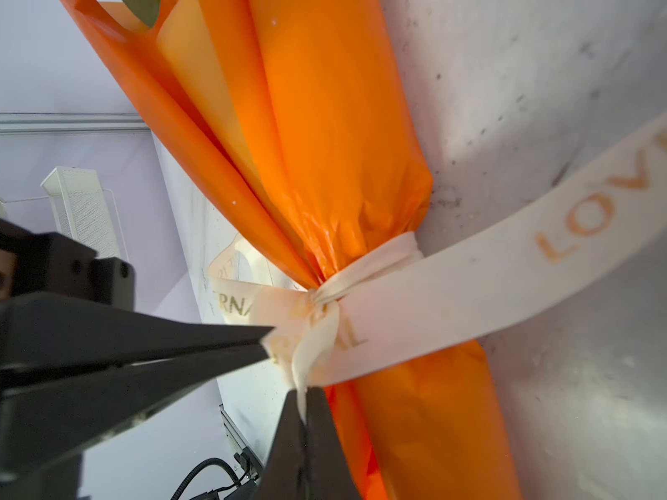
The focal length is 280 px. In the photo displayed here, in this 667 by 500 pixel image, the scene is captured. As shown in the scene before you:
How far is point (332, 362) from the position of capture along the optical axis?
95mm

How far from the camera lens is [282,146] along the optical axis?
0.101m

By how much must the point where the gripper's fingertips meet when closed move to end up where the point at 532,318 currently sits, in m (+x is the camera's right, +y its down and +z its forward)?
(0.076, -0.027, 0.005)

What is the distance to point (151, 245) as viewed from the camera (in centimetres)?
67.1

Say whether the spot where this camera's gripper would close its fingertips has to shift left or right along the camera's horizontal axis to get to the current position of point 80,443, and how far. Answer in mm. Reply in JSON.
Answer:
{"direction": "left", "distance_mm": 58}

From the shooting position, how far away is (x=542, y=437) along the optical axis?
0.107 m

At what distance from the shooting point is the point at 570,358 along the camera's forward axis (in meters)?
0.095

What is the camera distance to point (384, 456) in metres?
0.098

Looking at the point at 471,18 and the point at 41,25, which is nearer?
the point at 471,18

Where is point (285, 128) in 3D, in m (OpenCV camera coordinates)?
(-0.017, -0.040, 0.096)

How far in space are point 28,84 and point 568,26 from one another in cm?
81.0

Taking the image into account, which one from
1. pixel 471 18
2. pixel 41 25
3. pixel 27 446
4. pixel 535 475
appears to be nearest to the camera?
pixel 27 446

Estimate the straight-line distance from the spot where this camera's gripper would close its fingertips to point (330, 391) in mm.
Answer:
11

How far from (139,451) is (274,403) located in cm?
52.6

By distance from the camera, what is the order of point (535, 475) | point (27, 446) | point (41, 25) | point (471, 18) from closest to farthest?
point (27, 446), point (471, 18), point (535, 475), point (41, 25)

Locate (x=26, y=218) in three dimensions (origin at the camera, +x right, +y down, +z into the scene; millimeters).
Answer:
(-653, -61, 524)

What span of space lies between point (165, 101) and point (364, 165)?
4.61 inches

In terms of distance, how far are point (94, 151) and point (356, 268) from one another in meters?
0.828

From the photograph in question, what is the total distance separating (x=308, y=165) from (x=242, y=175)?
50 millimetres

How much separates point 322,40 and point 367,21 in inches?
0.64

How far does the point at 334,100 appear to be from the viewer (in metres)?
0.090

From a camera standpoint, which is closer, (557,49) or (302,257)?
(557,49)

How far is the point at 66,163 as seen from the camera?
1.929 ft

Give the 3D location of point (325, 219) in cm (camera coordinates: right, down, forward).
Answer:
(-0.3, -1.0, 9.6)

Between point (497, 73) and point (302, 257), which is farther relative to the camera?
point (302, 257)

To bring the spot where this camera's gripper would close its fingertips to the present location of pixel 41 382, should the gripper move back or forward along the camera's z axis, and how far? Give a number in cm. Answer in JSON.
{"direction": "back", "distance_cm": 2.2}

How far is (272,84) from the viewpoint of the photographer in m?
0.097
